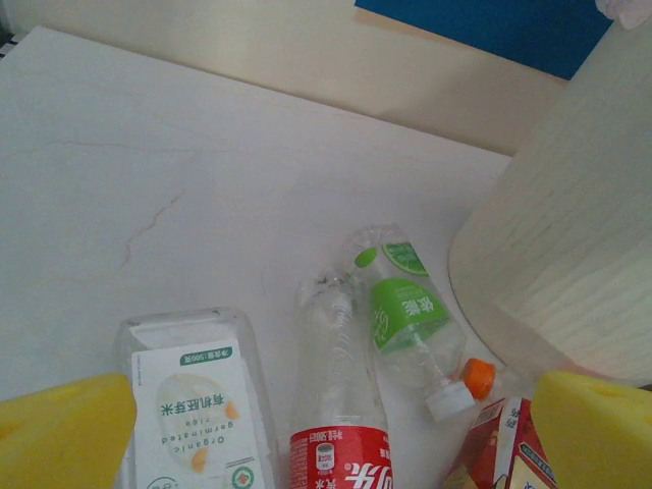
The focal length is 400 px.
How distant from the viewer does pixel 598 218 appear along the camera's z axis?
258 millimetres

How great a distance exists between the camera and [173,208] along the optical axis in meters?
0.360

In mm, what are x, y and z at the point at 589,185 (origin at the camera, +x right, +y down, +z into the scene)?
(172, -38, 259)

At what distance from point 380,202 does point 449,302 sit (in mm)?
134

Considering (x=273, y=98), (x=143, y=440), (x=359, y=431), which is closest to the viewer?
(x=143, y=440)

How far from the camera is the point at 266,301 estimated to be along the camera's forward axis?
13.02 inches

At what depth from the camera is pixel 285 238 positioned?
378mm

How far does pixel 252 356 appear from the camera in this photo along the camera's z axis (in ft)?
0.806

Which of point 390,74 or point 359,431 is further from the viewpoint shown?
point 390,74

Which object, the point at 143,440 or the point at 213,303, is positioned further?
the point at 213,303

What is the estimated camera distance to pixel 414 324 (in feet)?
0.967

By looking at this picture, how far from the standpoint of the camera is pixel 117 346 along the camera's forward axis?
8.89 inches

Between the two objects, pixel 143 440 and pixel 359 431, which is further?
pixel 359 431

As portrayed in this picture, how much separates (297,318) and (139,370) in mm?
123

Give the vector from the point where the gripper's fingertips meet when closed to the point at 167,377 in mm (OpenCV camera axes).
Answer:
(-90, 40, 129)

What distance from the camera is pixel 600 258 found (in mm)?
266

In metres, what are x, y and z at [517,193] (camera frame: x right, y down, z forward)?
(0.156, -0.042, 0.328)

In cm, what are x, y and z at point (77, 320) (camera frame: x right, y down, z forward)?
(-17.3, 5.3, 27.6)

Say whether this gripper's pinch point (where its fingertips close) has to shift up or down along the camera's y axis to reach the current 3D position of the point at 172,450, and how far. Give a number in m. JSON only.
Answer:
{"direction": "down", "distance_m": 0.071}

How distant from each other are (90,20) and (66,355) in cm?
40.1

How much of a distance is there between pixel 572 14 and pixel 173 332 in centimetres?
54.6

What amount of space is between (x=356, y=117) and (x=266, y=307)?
32.5 centimetres

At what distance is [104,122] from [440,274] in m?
0.373

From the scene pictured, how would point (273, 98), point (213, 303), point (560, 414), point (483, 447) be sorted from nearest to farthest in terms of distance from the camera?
point (560, 414), point (483, 447), point (213, 303), point (273, 98)

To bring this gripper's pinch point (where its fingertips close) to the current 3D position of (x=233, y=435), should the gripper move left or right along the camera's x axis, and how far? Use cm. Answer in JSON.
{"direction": "left", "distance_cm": 5.2}

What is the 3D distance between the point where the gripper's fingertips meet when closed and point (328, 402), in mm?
166

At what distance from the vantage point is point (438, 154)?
55.5 cm
